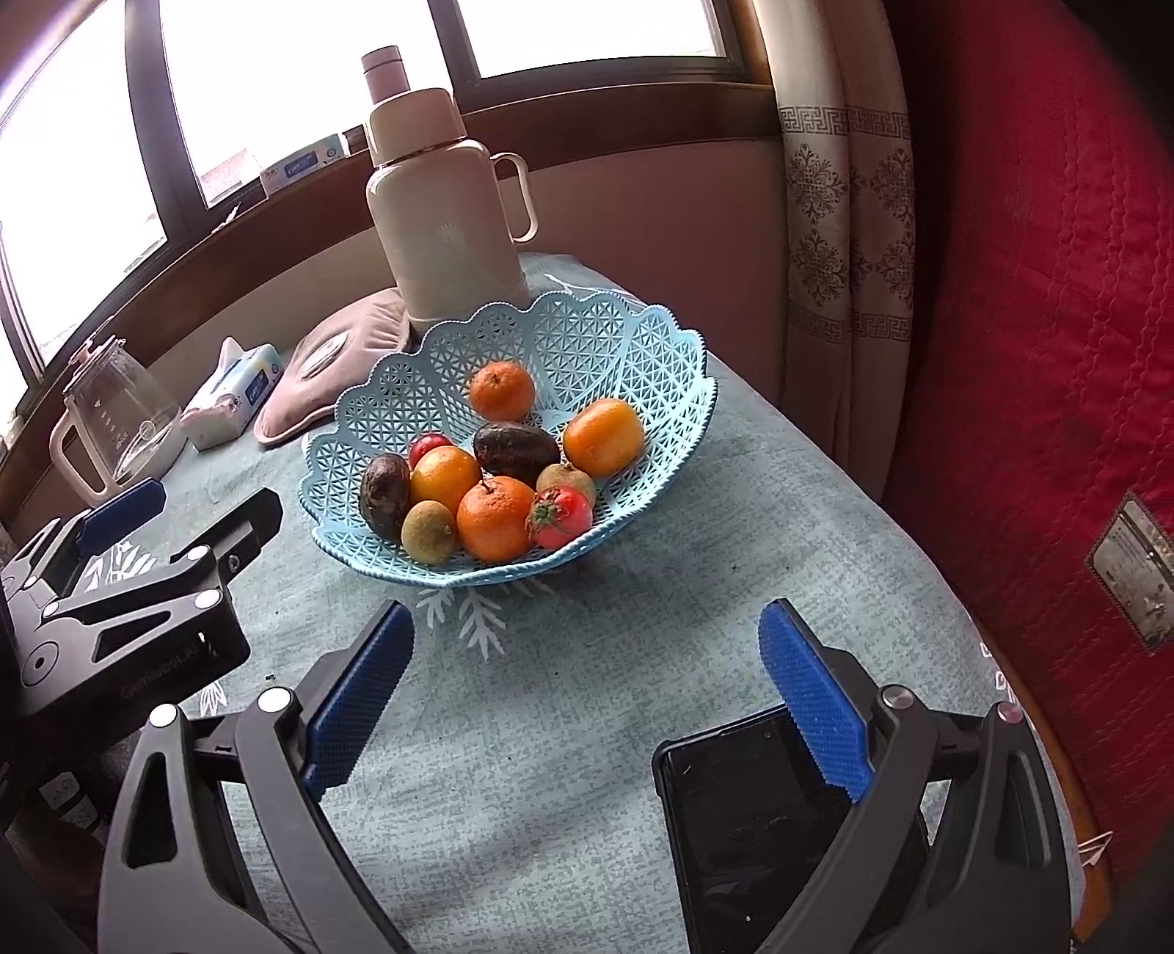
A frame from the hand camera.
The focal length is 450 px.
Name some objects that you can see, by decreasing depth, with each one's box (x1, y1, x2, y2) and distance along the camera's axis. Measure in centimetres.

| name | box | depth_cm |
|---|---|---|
| beige patterned curtain | [755, 0, 914, 499] | 61.6 |
| tissue pack | [180, 338, 284, 451] | 35.4 |
| beige thermos jug | [367, 89, 537, 334] | 31.1 |
| blue plastic fruit basket | [299, 292, 717, 588] | 28.3 |
| orange fruit | [468, 361, 536, 422] | 25.9 |
| orange fruit | [563, 398, 644, 479] | 21.1 |
| dark purple fruit | [473, 423, 561, 488] | 21.1 |
| orange fruit | [409, 445, 481, 514] | 21.0 |
| brown kiwi fruit | [536, 462, 597, 508] | 20.4 |
| orange fruit | [456, 476, 535, 563] | 18.6 |
| dark purple fruit | [359, 453, 410, 542] | 18.6 |
| brown kiwi fruit | [401, 500, 458, 565] | 18.4 |

